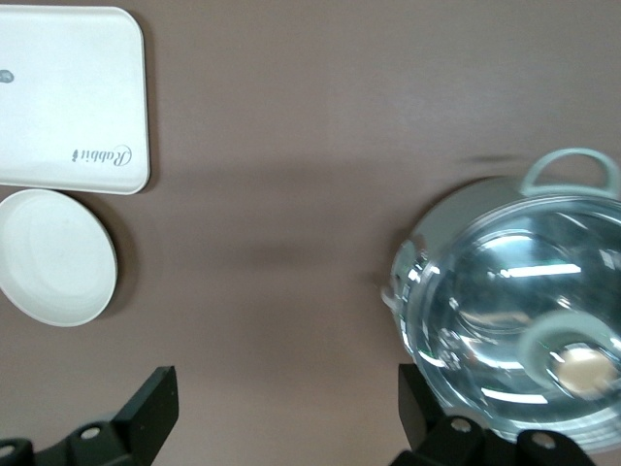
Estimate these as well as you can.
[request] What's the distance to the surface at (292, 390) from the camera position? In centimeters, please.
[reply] 53.4
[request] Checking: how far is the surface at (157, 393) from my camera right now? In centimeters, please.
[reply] 13.0
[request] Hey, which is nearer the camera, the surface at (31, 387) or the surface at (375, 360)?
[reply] surface at (375, 360)
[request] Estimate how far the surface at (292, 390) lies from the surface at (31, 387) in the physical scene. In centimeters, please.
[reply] 44.8
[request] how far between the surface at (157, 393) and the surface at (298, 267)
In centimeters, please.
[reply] 36.0
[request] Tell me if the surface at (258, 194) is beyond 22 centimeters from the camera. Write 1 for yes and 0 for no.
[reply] 1
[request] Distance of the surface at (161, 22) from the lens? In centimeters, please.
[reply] 44.2
